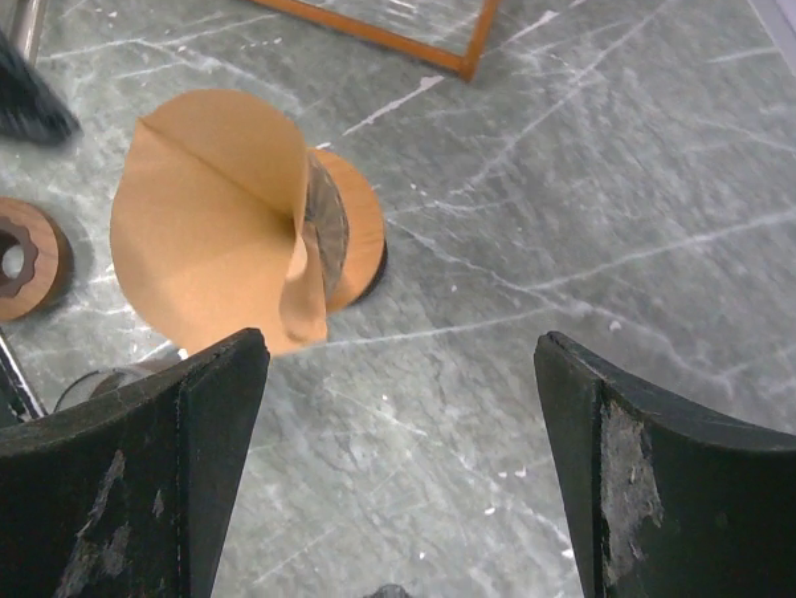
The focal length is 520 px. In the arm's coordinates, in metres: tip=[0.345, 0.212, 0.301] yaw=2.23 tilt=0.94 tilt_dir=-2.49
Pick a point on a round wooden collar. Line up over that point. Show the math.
Round wooden collar: pixel (17, 223)
Where the gripper would land: (414, 316)
Error right in the image ≈ -0.317 m
Error up in the image ≈ 0.074 m
Image right, in the arm's axes = (cos(yaw), sin(yaw)) = (cos(2.23), sin(2.23)) = (-0.612, 0.790)
Image up, in the arm's axes = (-sin(yaw), cos(yaw)) = (-0.790, -0.612)
Move = error right * image right + error up * image up = -0.317 * (-0.612, 0.790) + 0.074 * (-0.790, -0.612) = (0.136, -0.296) m
New position = tip + move = (0.345, 0.212) + (0.136, -0.296) = (0.481, -0.084) m
Distance to move = sqrt(0.136^2 + (-0.296)^2) = 0.326 m
Lined up before the move (within 0.02 m)? 0.326 >= 0.02, so no
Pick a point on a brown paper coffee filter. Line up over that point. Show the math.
Brown paper coffee filter: pixel (212, 194)
Where the gripper would land: (414, 316)
Error right in the image ≈ -0.098 m
Error up in the image ≈ 0.062 m
Image right, in the arm's axes = (cos(yaw), sin(yaw)) = (cos(2.23), sin(2.23)) = (-0.612, 0.790)
Image up, in the arm's axes = (-sin(yaw), cos(yaw)) = (-0.790, -0.612)
Move = error right * image right + error up * image up = -0.098 * (-0.612, 0.790) + 0.062 * (-0.790, -0.612) = (0.011, -0.115) m
New position = tip + move = (0.345, 0.212) + (0.011, -0.115) = (0.356, 0.097) m
Distance to move = sqrt(0.011^2 + (-0.115)^2) = 0.116 m
Lined up before the move (within 0.02 m)? 0.116 >= 0.02, so no
